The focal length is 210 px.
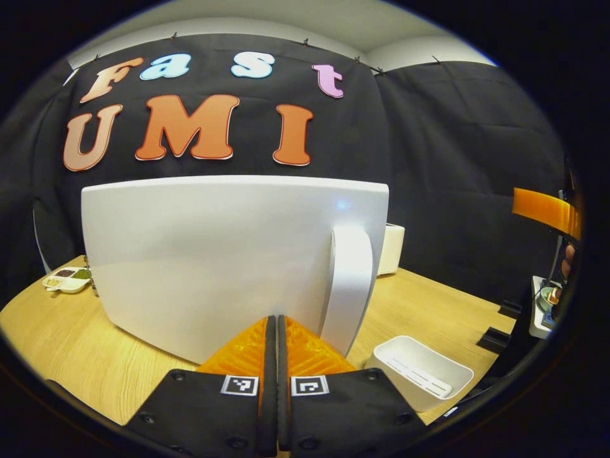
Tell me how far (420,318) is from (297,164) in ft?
2.306

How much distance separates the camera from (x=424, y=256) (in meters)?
0.808

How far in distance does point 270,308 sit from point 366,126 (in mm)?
921

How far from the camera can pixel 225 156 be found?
2.116 feet

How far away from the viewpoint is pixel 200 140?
1.937ft

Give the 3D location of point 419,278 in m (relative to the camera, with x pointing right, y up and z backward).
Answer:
(0.382, -0.176, -0.574)

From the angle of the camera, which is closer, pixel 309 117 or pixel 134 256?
pixel 134 256

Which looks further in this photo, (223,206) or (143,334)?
(143,334)

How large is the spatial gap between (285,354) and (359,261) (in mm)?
71

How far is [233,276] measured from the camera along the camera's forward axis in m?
0.131

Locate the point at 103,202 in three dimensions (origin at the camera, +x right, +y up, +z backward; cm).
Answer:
(-18.8, 3.1, -12.0)

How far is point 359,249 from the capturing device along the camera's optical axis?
11.6 centimetres

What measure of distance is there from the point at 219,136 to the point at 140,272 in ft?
2.174

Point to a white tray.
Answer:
(419,378)

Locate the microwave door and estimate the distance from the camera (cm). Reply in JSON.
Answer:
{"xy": [223, 254], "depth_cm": 12.8}

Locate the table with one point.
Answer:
(57, 343)

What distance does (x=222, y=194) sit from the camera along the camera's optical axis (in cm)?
12.0

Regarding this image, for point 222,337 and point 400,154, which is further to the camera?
point 400,154

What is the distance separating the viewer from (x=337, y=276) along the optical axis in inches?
4.27

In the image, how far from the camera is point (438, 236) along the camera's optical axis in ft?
2.636
